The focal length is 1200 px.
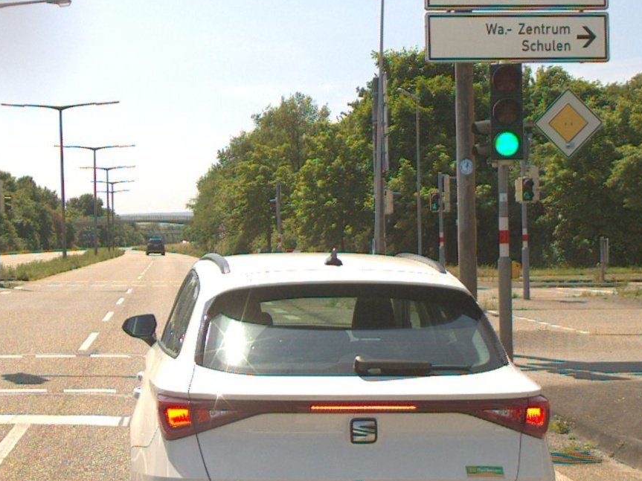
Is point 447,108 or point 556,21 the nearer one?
point 556,21

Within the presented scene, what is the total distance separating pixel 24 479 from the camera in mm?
7503

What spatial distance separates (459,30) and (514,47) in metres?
0.80

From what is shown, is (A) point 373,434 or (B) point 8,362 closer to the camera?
(A) point 373,434

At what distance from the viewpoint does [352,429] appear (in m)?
4.32

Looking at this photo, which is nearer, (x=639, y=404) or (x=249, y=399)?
(x=249, y=399)

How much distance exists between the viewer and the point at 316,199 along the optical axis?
64439 mm

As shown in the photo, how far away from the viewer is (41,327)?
815 inches

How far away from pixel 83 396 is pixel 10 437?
2509mm

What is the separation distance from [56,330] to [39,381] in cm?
711

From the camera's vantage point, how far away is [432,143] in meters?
60.3

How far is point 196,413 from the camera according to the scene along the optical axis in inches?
171

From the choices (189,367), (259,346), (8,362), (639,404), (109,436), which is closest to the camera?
(259,346)

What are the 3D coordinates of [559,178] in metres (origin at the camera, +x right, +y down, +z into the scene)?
(10.97, -2.76, 56.99)

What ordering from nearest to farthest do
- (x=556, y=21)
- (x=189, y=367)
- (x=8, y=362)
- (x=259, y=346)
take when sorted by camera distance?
(x=259, y=346) → (x=189, y=367) → (x=8, y=362) → (x=556, y=21)

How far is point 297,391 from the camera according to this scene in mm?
4280

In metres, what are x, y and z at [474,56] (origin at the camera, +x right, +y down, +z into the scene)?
(2.09, -2.41, 16.72)

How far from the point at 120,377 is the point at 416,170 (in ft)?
124

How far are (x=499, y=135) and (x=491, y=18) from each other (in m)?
2.73

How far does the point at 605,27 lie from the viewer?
671 inches

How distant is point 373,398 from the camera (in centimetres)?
427

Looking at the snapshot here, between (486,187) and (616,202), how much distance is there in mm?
5984

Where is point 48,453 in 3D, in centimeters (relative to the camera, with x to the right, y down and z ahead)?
(-195, 146, 847)
